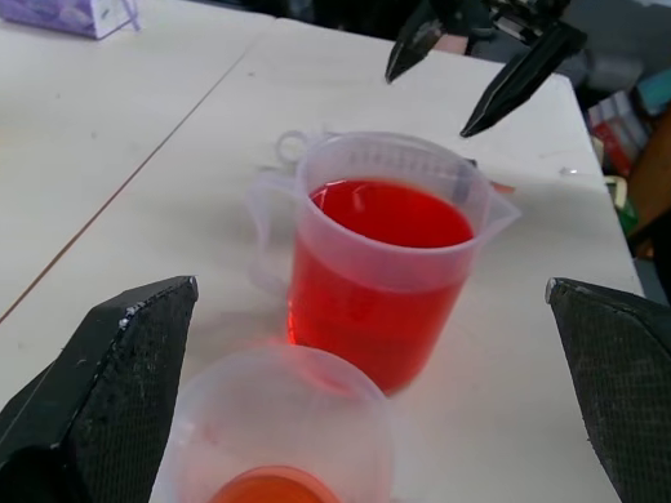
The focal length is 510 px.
Estimate how far from the lens the spot at pixel (574, 345) is.
0.093 m
Can you tell how far the spot at pixel (158, 348) is from the camera?
0.081 m
What's the distance between the spot at pixel (158, 348) and the spot at pixel (305, 262)?
0.153 m
Check whether the distance from the camera to the spot at pixel (516, 103) is below 0.13 m.
no
